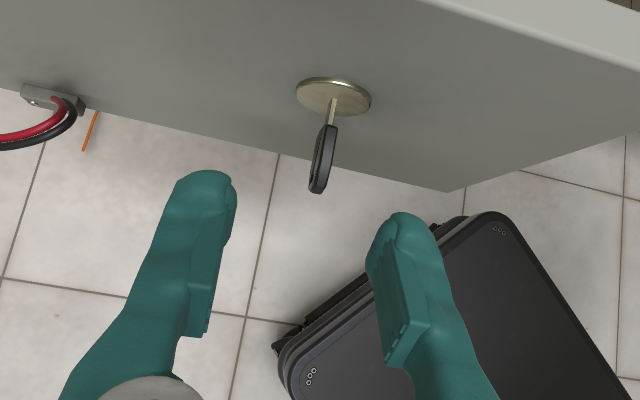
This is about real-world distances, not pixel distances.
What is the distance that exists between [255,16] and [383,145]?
0.284 feet

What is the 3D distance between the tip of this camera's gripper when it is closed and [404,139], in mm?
64

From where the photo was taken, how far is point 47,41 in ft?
0.445

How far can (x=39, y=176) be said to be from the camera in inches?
28.37

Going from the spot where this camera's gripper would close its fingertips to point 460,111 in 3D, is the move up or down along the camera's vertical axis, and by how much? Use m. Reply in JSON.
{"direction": "up", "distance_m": 0.035}

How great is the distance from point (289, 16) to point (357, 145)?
0.086 metres

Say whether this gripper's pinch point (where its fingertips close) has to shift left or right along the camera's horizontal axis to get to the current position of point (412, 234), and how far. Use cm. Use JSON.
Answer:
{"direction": "right", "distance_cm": 2.9}

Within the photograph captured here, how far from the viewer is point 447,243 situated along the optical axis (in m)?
0.600

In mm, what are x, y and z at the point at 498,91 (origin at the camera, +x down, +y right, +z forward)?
(-30, 49, 116)

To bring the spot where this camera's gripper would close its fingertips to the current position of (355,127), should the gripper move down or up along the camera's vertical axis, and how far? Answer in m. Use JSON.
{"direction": "up", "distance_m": 0.035}

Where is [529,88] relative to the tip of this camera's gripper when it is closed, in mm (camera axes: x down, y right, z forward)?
(-37, 60, -11)

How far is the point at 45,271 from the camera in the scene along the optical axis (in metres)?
0.701

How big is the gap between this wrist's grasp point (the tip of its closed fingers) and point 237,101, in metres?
0.061

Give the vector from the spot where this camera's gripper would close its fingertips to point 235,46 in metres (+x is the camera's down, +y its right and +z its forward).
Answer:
(-0.050, -0.019, -0.005)

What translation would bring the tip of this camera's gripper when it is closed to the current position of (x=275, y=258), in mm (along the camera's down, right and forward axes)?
(101, -78, 663)

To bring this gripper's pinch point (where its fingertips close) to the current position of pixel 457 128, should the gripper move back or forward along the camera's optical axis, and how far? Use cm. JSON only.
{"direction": "forward", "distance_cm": 2.2}

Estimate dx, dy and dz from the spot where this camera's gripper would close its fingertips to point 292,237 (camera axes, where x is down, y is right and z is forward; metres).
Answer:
(0.063, -0.048, 0.676)

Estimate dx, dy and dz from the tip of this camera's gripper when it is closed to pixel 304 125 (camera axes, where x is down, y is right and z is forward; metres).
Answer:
(-0.037, -0.002, 0.046)

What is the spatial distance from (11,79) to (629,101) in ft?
0.725

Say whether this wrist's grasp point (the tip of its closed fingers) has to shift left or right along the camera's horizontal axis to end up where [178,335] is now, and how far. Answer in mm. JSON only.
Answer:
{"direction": "left", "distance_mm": 23}
